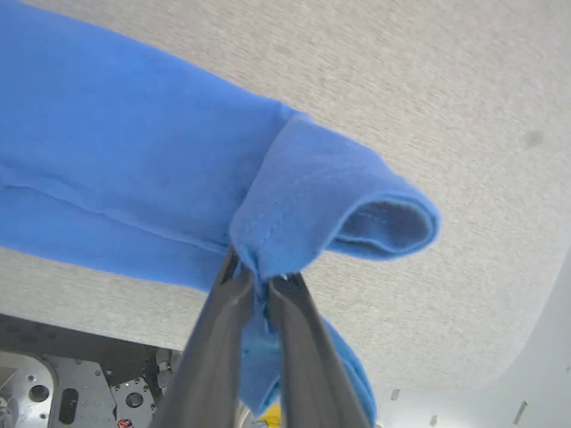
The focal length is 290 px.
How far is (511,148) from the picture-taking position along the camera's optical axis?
0.264 meters

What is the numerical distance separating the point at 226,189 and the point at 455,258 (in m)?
0.203

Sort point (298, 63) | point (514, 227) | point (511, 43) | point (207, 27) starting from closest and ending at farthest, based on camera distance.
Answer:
point (207, 27) → point (298, 63) → point (511, 43) → point (514, 227)

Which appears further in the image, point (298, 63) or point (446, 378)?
point (446, 378)

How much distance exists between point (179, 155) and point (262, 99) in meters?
0.059

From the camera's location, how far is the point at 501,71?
250 millimetres

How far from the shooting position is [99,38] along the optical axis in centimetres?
13.8

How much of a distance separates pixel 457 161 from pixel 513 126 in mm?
65

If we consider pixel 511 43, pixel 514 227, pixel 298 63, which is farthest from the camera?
pixel 514 227

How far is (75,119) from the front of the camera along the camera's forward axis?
0.144 meters

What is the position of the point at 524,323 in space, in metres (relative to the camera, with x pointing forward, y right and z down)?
(0.310, 0.233, 0.107)

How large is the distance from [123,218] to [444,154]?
0.233 metres

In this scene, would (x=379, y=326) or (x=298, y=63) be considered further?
(x=379, y=326)

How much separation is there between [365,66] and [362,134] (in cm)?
4.5

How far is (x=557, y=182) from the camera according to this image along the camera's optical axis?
29.4 centimetres

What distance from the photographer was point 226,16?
16.9 centimetres

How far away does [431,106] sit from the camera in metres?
0.227

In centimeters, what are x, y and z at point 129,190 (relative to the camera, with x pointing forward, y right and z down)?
(16.1, -9.0, -1.4)

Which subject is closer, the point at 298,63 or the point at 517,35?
the point at 298,63

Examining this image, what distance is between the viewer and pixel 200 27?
166 millimetres

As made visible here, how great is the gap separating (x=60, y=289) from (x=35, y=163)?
87 millimetres

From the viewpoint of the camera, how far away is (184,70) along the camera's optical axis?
0.157m

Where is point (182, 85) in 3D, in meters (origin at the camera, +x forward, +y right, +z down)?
(0.158, -0.057, -0.072)
